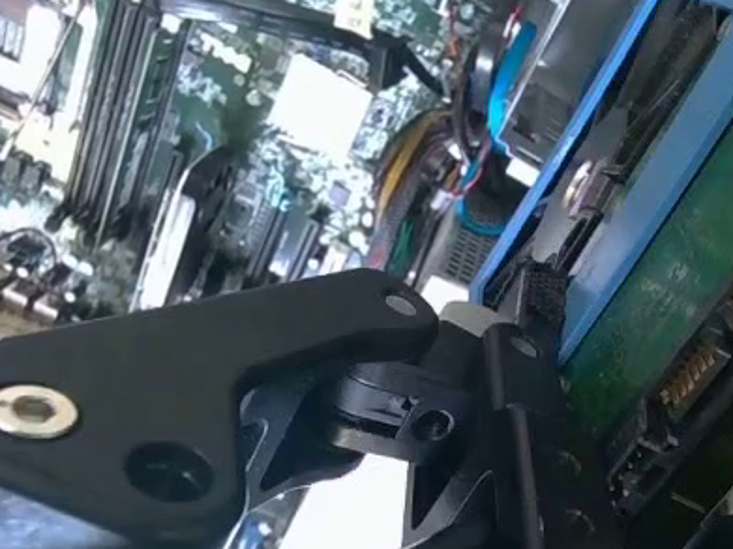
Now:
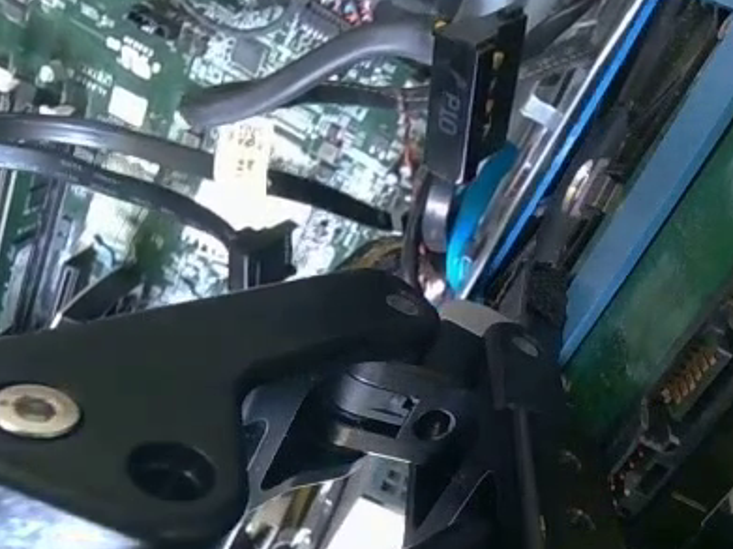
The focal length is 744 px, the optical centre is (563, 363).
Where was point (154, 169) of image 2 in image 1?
[247, 64]
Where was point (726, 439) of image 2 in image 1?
on the gripper
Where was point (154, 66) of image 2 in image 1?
out of view
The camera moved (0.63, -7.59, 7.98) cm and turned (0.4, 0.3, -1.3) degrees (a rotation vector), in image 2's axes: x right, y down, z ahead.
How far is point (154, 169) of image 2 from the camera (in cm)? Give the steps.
In image 1: (247, 64)
Lens distortion: small
Without the rotation = (247, 64) rotated by (-0.4, -0.3, 1.3) degrees = (250, 62)
Disparity in y = 62 - 169 = -107 px
Pixels from centre = 62 - 363 = -301 px
Depth = (focal length * move down - pixels from centre * move ahead) / disparity = (744 * (-7.59) - (-301) * 7.98) / (-107) = (-5646.96 - (-2401.98)) / (-107) = -3244.98 / (-107) = 30.3 cm
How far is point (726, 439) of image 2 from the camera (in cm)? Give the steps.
In image 1: it moves with the camera, so can't triangulate
Depth ~ 10.0 cm
